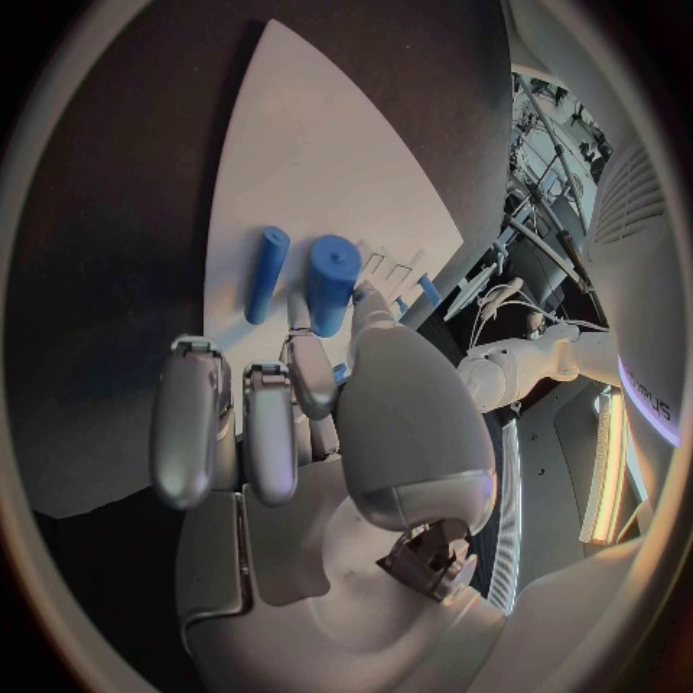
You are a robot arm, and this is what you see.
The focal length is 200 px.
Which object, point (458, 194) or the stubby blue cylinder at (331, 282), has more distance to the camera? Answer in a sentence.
Of point (458, 194) and the stubby blue cylinder at (331, 282), the camera is farther from point (458, 194).
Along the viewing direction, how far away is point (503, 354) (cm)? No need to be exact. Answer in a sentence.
In this image, the depth of point (503, 354) is roughly 32cm.
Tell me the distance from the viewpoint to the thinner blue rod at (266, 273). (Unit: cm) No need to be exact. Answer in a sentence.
The range from the camera to the thinner blue rod at (266, 273) is 9cm.
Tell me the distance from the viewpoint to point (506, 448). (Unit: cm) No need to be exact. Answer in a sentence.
The range from the camera to point (506, 448) is 205cm.
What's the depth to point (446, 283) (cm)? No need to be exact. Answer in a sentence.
Looking through the camera, point (446, 283) is about 49cm away.
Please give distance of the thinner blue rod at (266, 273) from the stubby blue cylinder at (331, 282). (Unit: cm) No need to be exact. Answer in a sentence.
Taking depth into account, the thinner blue rod at (266, 273) and the stubby blue cylinder at (331, 282) are 4cm apart.
